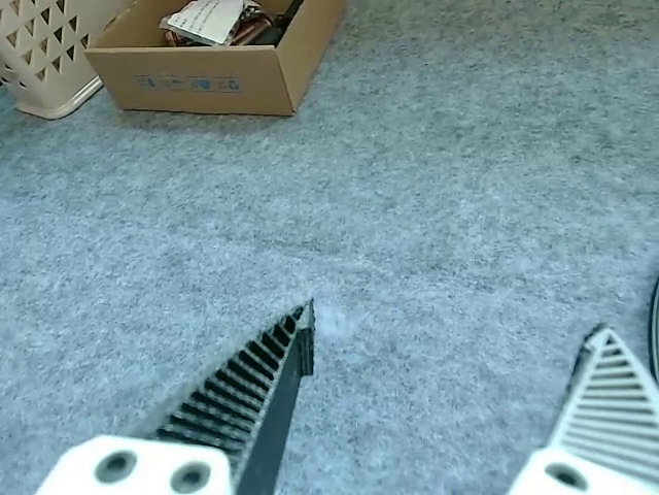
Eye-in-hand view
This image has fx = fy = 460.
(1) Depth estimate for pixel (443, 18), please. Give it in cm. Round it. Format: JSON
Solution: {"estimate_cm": 44}
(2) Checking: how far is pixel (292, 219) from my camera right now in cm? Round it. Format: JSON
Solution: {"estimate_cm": 30}
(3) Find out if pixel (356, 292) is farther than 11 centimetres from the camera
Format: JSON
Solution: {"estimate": true}
